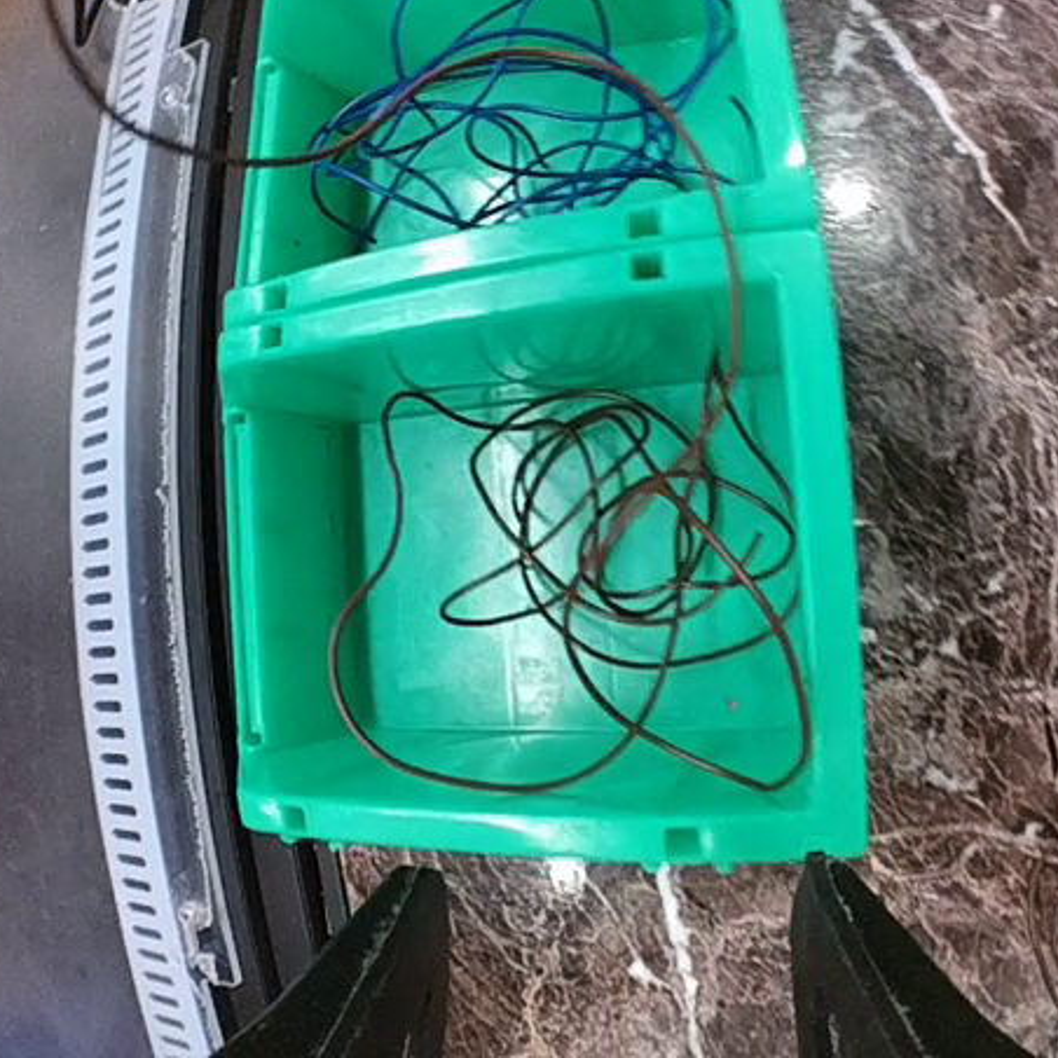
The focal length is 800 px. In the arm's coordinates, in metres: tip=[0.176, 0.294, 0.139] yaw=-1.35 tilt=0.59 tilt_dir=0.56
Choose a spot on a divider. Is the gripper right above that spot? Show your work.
Divider: at (715, 286)
Where the gripper would land: (687, 790)
Offset right in the picture ~ 0.008 m
Offset up in the picture ~ 0.099 m
Picture right, in the arm's axes = (cos(yaw), sin(yaw)) = (cos(-1.35), sin(-1.35)) = (0.219, -0.976)
Picture up, in the arm's axes = (-sin(yaw), cos(yaw)) = (0.976, 0.219)
Move = offset right * picture right + offset up * picture up = 0.008 * (0.219, -0.976) + 0.099 * (0.976, 0.219) = (0.098, 0.014) m
Goal = tip + move = (0.176, 0.294) + (0.098, 0.014) = (0.274, 0.308) m
Length of the move = sqrt(0.098**2 + 0.014**2) = 0.099 m
Lined up (within 0.02 m)? 0.099 >= 0.02, so no
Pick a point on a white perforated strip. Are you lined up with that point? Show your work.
White perforated strip: at (106, 558)
Where the gripper would land: (687, 790)
Offset right in the picture ~ -0.240 m
Offset up in the picture ~ 0.049 m
Picture right, in the arm's axes = (cos(yaw), sin(yaw)) = (cos(-1.35), sin(-1.35)) = (0.219, -0.976)
Picture up, in the arm's axes = (-sin(yaw), cos(yaw)) = (0.976, 0.219)
Move = offset right * picture right + offset up * picture up = -0.240 * (0.219, -0.976) + 0.049 * (0.976, 0.219) = (-0.005, 0.245) m
Goal = tip + move = (0.176, 0.294) + (-0.005, 0.245) = (0.171, 0.539) m
Length of the move = sqrt((-0.005)**2 + 0.245**2) = 0.245 m
Lined up (within 0.02 m)? 0.245 >= 0.02, so no
